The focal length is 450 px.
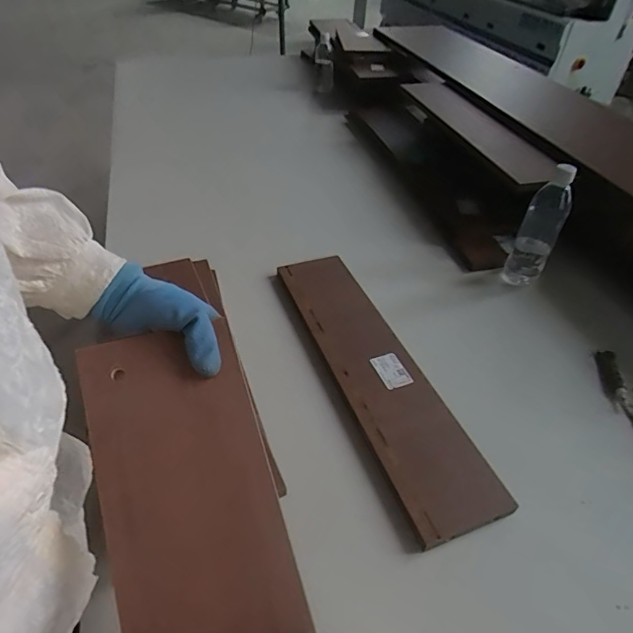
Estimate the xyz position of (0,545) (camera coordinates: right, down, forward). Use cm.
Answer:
(-15.9, 11.5, 22.7)

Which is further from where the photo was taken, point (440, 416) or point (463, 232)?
point (463, 232)

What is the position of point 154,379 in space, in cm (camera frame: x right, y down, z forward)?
(-14.6, 5.7, 40.8)

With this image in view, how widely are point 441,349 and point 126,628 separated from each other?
2.104 ft

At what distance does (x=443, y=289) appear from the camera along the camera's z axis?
851 mm

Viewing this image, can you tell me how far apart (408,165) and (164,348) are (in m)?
0.932

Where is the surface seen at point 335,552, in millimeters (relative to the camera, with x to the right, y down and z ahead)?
(21, 261, 501)

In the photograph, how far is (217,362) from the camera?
0.414 meters

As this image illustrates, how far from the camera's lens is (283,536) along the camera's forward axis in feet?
1.255

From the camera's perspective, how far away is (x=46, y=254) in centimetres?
38.2

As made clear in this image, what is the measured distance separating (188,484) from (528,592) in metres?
0.385

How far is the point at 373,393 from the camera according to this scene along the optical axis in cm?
63.4

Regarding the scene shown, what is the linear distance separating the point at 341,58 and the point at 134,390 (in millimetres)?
1565

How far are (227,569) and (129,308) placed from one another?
0.788ft

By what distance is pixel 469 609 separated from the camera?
47.4cm

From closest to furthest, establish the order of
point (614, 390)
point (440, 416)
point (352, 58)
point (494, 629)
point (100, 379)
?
point (100, 379) < point (494, 629) < point (440, 416) < point (614, 390) < point (352, 58)

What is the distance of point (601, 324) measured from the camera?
0.922 meters

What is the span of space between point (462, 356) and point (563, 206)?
1.002 ft

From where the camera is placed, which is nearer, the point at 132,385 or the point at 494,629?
the point at 132,385

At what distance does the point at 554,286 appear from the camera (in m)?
0.964

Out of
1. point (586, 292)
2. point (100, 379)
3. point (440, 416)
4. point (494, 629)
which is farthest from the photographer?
point (586, 292)

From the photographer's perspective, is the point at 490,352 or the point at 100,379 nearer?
the point at 100,379

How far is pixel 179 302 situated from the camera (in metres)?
0.411
